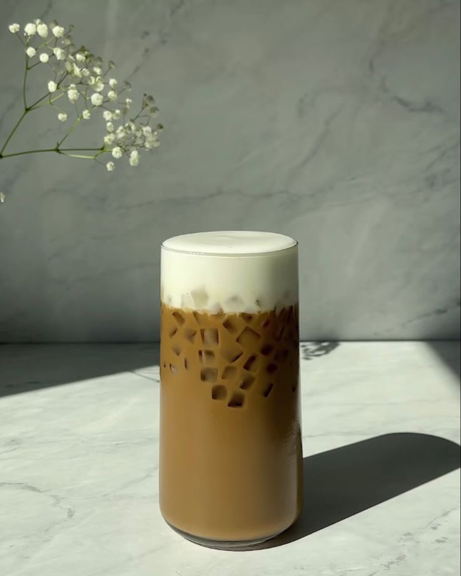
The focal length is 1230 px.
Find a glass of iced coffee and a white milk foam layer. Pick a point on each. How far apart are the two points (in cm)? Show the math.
Glass of iced coffee: at (230, 387), depth ≈ 55.2 cm
White milk foam layer: at (229, 271), depth ≈ 54.1 cm
Gap in the image plane ≈ 5.2 cm
Depth gap = 55.2 − 54.1 = 1.1 cm
Total distance = √(gap in the image plane² + depth gap²) = √(5.2² + 1.1²) = 5.3 cm
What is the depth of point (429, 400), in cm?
74.4
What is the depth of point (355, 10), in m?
0.802
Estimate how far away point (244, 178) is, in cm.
82.7
